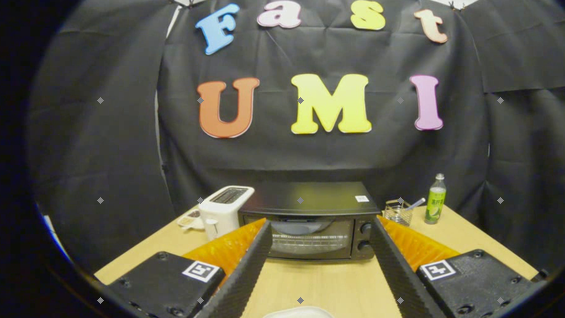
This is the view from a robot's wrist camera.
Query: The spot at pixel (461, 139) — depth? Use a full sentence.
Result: The range from the camera to the spot at pixel (461, 139) is 66.2 centimeters.
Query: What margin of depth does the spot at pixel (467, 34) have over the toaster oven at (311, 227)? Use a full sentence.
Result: From the viewpoint, the spot at pixel (467, 34) is farther than the toaster oven at (311, 227) by approximately 8.7 centimeters.
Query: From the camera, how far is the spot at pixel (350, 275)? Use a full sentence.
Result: The distance between the lens and the spot at pixel (350, 275) is 38.9 centimeters.
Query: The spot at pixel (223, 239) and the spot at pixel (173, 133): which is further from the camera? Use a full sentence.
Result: Comparing the spot at pixel (223, 239) with the spot at pixel (173, 133), the object at greater depth is the spot at pixel (173, 133).
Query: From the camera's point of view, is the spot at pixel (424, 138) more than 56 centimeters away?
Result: yes
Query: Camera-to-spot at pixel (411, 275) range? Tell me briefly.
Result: The spot at pixel (411, 275) sits 6.1 centimeters from the camera.
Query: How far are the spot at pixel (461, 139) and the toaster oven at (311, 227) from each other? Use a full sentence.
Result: The real-world distance between the spot at pixel (461, 139) and the toaster oven at (311, 227) is approximately 87.2 centimeters.
